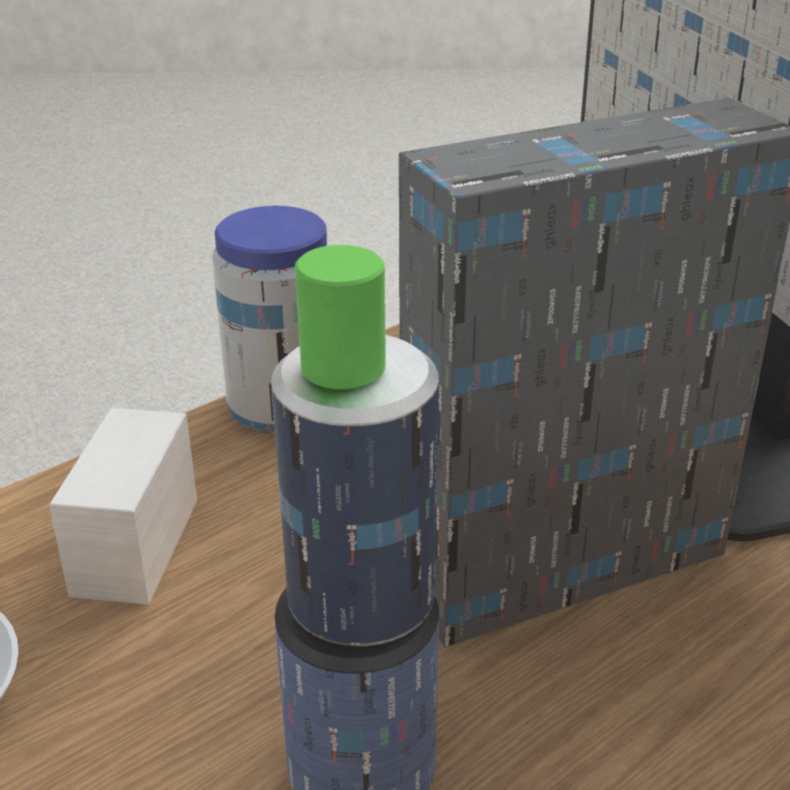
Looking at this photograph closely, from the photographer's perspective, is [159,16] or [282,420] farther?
[159,16]

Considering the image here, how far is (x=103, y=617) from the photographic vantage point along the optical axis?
2.169ft

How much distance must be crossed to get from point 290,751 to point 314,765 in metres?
0.020

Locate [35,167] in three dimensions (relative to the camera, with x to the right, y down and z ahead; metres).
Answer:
(-0.963, -0.610, 3.045)

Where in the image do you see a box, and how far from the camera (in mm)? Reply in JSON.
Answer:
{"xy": [125, 505], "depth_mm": 635}

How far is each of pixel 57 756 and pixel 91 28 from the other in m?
3.480

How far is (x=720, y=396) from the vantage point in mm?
628

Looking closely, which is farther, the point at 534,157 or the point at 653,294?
the point at 653,294

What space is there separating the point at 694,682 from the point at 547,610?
9.1cm

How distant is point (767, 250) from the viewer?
0.587 meters

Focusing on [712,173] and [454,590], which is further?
[454,590]

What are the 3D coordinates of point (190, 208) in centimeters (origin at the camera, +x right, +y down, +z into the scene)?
(-50.4, -46.1, 280.9)

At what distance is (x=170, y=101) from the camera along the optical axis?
137.74 inches

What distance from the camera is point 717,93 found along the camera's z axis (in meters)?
0.775

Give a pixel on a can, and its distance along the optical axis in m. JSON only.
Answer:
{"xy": [359, 498], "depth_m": 0.441}

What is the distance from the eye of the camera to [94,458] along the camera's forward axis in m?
0.673

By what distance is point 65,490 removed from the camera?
64.7 centimetres

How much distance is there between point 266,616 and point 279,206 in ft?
0.966

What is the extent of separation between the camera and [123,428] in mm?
700
